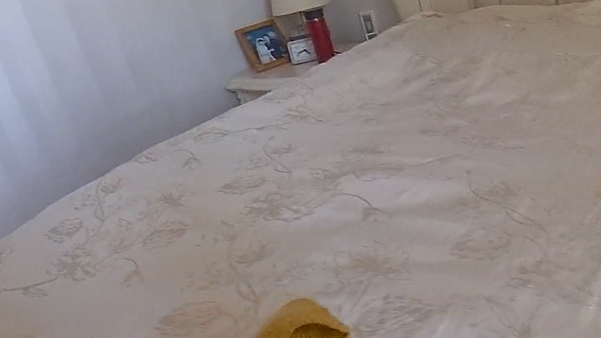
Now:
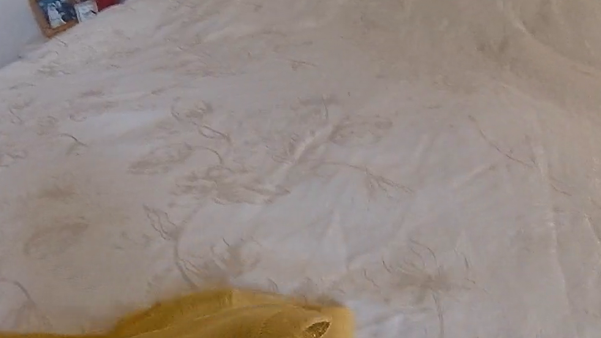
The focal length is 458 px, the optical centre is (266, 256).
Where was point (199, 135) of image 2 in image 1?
[511, 219]
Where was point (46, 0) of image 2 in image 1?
[254, 34]
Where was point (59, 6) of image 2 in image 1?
[267, 41]
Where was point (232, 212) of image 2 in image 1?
[572, 313]
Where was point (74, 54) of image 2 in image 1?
[323, 99]
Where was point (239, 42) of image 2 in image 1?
[506, 111]
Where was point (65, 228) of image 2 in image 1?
[397, 310]
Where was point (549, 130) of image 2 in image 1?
out of view
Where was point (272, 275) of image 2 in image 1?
out of view
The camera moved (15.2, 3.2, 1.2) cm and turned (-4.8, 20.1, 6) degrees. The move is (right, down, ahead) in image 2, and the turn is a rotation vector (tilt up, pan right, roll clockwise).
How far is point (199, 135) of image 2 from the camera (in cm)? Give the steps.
Same point in image 1: (511, 219)
Lens distortion: too large to triangulate
Depth ≈ 45.1 cm
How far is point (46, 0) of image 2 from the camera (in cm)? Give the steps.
Same point in image 1: (254, 34)
Lens distortion: too large to triangulate
Depth ≈ 133.4 cm
